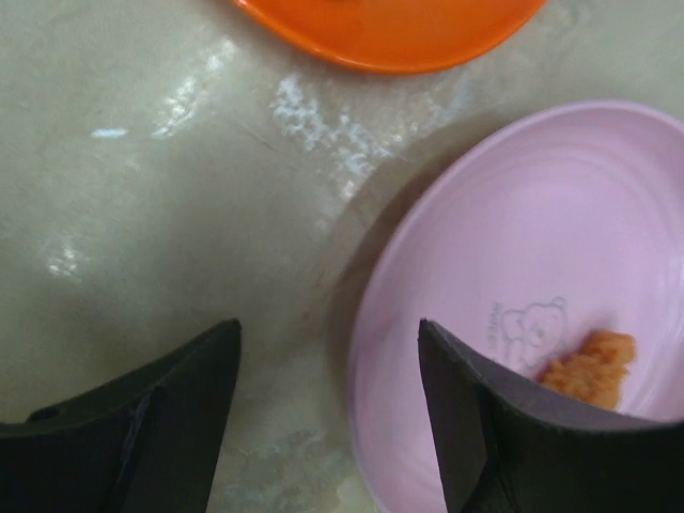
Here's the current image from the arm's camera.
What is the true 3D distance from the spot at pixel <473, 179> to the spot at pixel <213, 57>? About 10.3 centimetres
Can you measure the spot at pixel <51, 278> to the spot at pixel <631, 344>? About 23.6 centimetres
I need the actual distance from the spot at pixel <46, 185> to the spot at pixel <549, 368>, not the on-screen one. About 21.6 centimetres
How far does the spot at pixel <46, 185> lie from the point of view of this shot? About 12.3 centimetres
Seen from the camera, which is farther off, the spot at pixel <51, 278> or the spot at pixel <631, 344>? The spot at pixel <631, 344>
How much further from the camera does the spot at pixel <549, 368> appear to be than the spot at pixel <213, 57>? About 7.1 centimetres
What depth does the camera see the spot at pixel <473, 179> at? About 16.5 centimetres
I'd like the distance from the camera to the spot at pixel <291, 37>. About 11.9 centimetres
